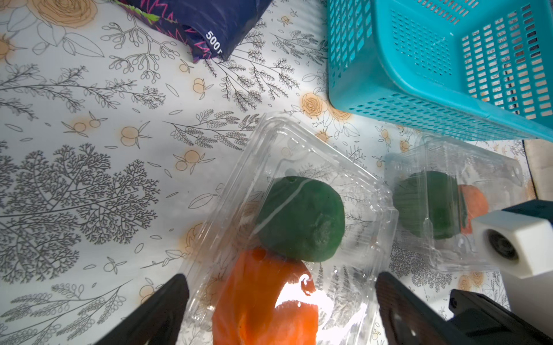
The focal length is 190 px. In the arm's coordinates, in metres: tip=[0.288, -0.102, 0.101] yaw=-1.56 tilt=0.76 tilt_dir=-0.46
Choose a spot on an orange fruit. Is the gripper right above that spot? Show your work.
Orange fruit: pixel (263, 314)
Spot straight below the gripper: (241, 250)
Offset right in the picture ≈ 0.000 m
Offset up in the picture ≈ -0.023 m
Picture right, in the arm's axes = (cos(yaw), sin(yaw)) = (cos(-1.56), sin(-1.56)) = (0.011, -1.000)
Picture up, in the arm's axes = (-sin(yaw), cos(yaw)) = (1.000, 0.011)
Move = offset right · picture right + offset up · picture up = 0.000 · (0.011, -1.000) + (-0.023) · (1.000, 0.011) = (-0.023, 0.000) m
New position = tip + move = (0.288, -0.102) + (-0.023, 0.000) = (0.265, -0.102) m
Distance to move = √((-0.023)² + 0.000²) = 0.023 m
Lined up (within 0.02 m)? 0.023 ≥ 0.02, so no
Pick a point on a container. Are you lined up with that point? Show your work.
Container: pixel (285, 151)
Spot straight below the gripper: (241, 250)
Offset right in the picture ≈ 0.042 m
Offset up in the picture ≈ 0.090 m
Picture right, in the arm's axes = (cos(yaw), sin(yaw)) = (cos(-1.56), sin(-1.56)) = (0.011, -1.000)
Picture up, in the arm's axes = (-sin(yaw), cos(yaw)) = (1.000, 0.011)
Move = offset right · picture right + offset up · picture up = 0.042 · (0.011, -1.000) + 0.090 · (1.000, 0.011) = (0.090, -0.041) m
New position = tip + move = (0.288, -0.102) + (0.090, -0.041) = (0.378, -0.143) m
Distance to move = √(0.090² + (-0.041)²) = 0.099 m
Lined up (within 0.02 m)? 0.099 ≥ 0.02, so no
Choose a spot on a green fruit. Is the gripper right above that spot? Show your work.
Green fruit: pixel (442, 192)
Spot straight below the gripper: (241, 250)
Offset right in the picture ≈ 0.208 m
Offset up in the picture ≈ 0.050 m
Picture right, in the arm's axes = (cos(yaw), sin(yaw)) = (cos(-1.56), sin(-1.56)) = (0.011, -1.000)
Picture up, in the arm's axes = (-sin(yaw), cos(yaw)) = (1.000, 0.011)
Move = offset right · picture right + offset up · picture up = 0.208 · (0.011, -1.000) + 0.050 · (1.000, 0.011) = (0.052, -0.207) m
New position = tip + move = (0.288, -0.102) + (0.052, -0.207) = (0.340, -0.309) m
Distance to move = √(0.052² + (-0.207)²) = 0.213 m
Lined up (within 0.02 m)? 0.213 ≥ 0.02, so no
